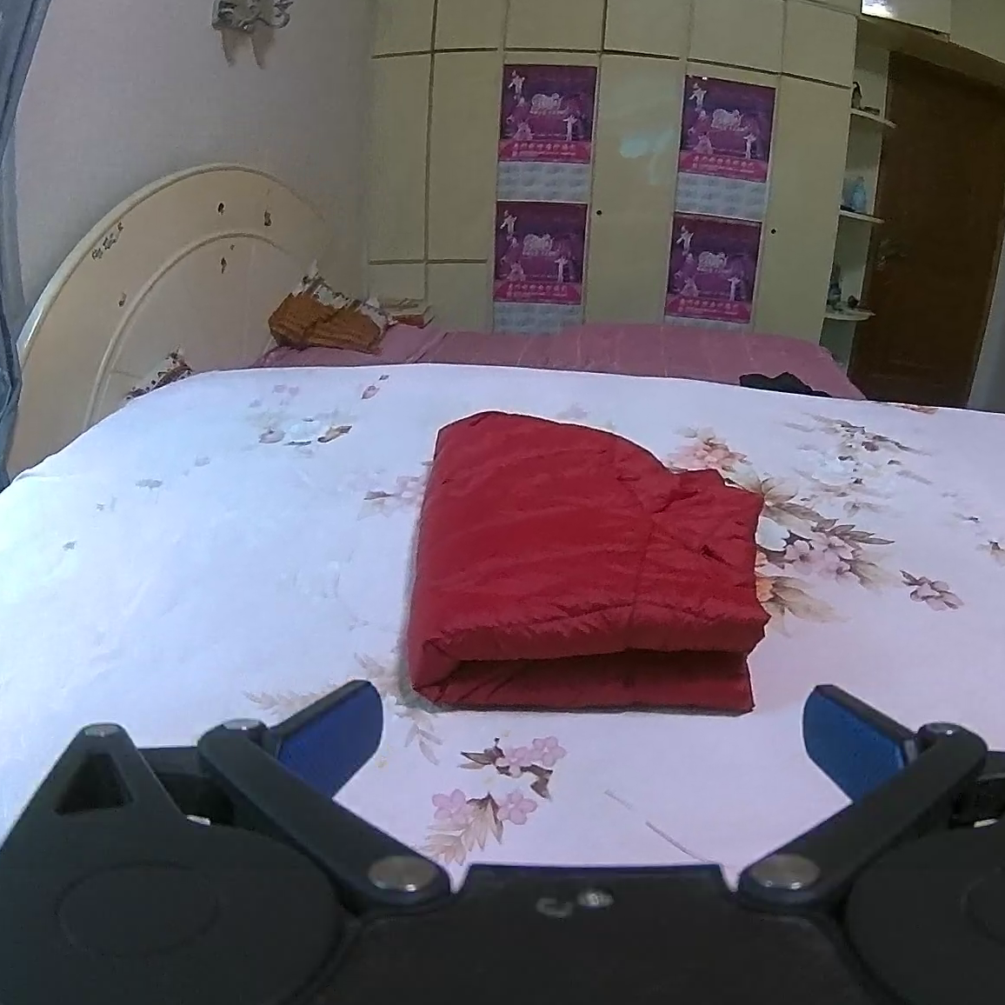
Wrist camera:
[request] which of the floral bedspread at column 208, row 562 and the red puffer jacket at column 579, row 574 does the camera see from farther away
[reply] the floral bedspread
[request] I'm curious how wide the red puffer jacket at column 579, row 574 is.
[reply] about 0.221 m
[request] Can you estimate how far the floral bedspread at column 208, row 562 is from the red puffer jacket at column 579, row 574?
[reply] about 0.320 m
